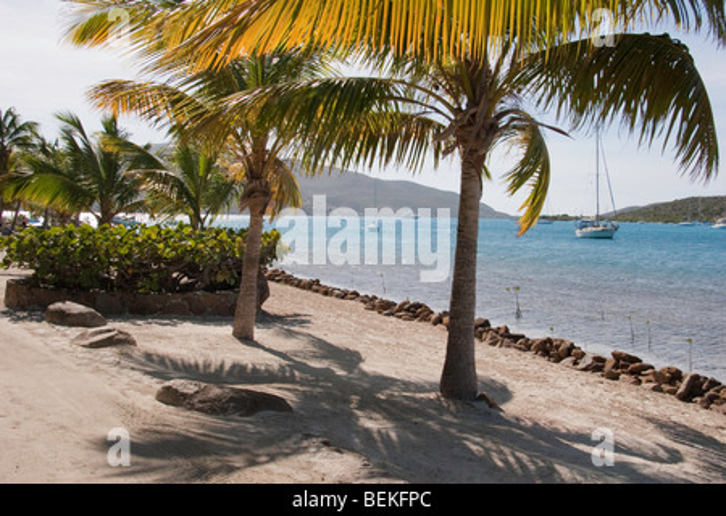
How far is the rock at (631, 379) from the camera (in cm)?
984.4
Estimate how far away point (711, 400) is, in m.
8.812
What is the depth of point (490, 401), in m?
6.689
